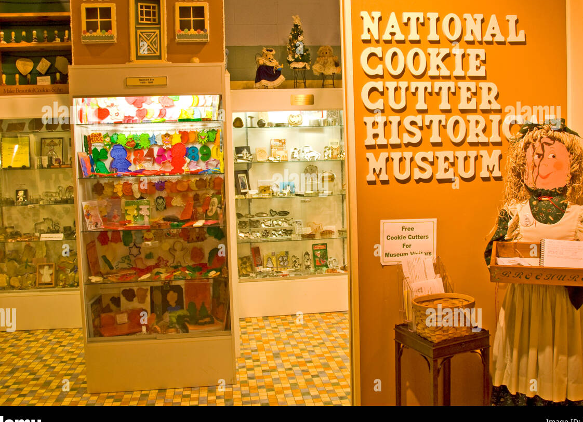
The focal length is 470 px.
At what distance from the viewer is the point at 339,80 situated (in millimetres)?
5772

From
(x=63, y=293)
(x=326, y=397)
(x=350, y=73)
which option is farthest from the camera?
(x=63, y=293)

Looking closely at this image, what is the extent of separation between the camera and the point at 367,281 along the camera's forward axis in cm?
268

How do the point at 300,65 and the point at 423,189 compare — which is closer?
the point at 423,189

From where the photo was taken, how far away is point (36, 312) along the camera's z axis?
5.27 metres

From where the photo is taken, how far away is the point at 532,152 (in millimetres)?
2323

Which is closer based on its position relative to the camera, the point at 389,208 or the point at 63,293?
the point at 389,208

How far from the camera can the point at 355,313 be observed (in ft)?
8.82

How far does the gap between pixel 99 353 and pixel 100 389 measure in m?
0.27

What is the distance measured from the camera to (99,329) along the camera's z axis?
3.79 metres

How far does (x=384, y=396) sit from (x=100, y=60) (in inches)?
123

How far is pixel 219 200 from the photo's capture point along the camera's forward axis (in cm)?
383

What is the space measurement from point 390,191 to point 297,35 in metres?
3.36

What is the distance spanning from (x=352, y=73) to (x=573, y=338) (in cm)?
175

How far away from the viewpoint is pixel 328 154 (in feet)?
18.1

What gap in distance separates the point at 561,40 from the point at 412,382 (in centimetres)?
214

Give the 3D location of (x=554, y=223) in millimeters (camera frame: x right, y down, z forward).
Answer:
(1292, 61, 2301)

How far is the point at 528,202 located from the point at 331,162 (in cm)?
332

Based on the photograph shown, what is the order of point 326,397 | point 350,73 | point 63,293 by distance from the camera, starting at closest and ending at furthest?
1. point 350,73
2. point 326,397
3. point 63,293

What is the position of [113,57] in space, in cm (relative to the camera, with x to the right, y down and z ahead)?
(-136, -118, 364)

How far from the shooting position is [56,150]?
5354 millimetres

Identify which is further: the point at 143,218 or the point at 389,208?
the point at 143,218

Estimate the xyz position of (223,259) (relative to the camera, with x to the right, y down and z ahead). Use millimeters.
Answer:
(-553, 396, 3852)
